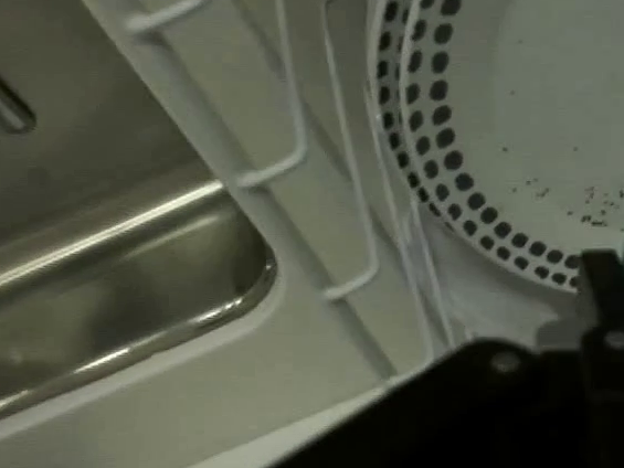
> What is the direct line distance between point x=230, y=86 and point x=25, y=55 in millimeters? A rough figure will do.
197 millimetres
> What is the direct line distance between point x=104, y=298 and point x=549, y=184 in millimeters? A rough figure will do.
351 millimetres
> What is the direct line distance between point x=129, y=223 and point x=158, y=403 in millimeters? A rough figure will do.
129 millimetres
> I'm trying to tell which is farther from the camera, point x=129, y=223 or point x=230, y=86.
Point x=129, y=223
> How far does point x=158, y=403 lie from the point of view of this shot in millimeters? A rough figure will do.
562 millimetres
